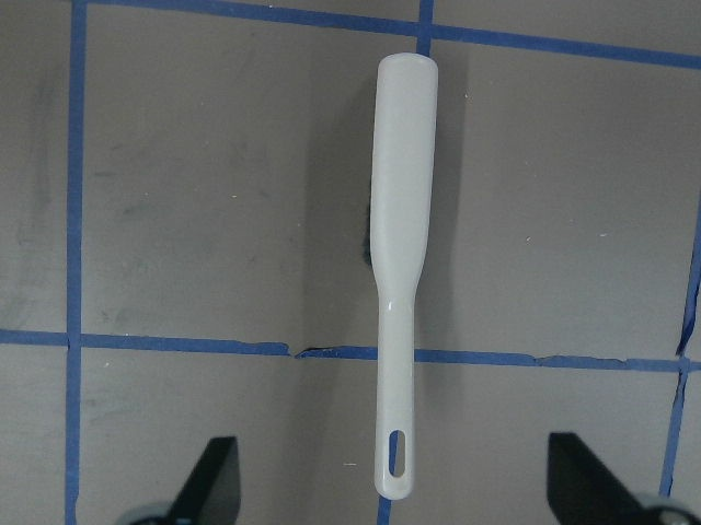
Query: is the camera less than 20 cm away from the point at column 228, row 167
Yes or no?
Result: no
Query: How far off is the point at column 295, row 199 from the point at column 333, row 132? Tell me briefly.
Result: Estimated: 5.5 cm.
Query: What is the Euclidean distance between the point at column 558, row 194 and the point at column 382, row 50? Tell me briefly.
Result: Approximately 16.8 cm.
